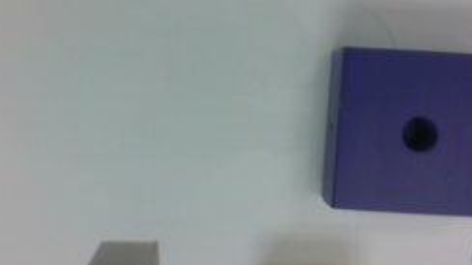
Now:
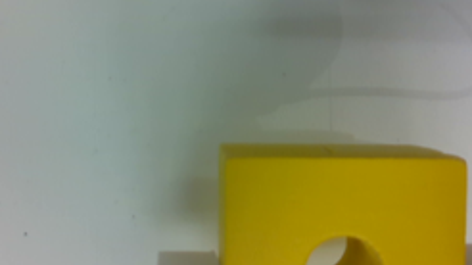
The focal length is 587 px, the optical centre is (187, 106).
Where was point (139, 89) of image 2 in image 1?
[215, 245]
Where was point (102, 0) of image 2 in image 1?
[198, 199]
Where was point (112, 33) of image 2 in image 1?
[202, 216]
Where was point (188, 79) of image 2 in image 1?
[242, 240]
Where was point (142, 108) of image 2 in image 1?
[217, 255]
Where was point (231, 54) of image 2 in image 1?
[264, 228]
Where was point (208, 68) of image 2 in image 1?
[252, 234]
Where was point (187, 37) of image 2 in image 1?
[241, 218]
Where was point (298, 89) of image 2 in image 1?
[300, 246]
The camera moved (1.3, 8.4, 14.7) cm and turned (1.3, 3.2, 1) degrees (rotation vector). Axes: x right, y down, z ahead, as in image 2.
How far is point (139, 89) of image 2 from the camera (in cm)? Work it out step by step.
In image 1: (215, 245)
Lens distortion: small
Without the rotation = (215, 245) rotated by (-1.3, -3.2, -1) degrees = (185, 259)
Shift in y = 259 − 89 = 170 px
Pixels from centre = 259 − 106 = 153 px
Depth = (focal length × move down − pixels from centre × move ahead) ÷ shift = (587 × 8.4 − 153 × 14.7) ÷ 170 = (4930.8 − 2249.1) ÷ 170 = 2681.7 ÷ 170 = 15.8 cm
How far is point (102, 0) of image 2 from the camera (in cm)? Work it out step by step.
In image 1: (198, 199)
Lens distortion: small
Without the rotation = (198, 199) rotated by (-1.3, -3.2, -1) degrees = (167, 213)
Shift in y = 213 − 0 = 213 px
Pixels from centre = 213 − 106 = 107 px
Depth = (focal length × move down − pixels from centre × move ahead) ÷ shift = (587 × 8.4 − 107 × 14.7) ÷ 213 = (4930.8 − 1572.9) ÷ 213 = 3357.9 ÷ 213 = 15.8 cm
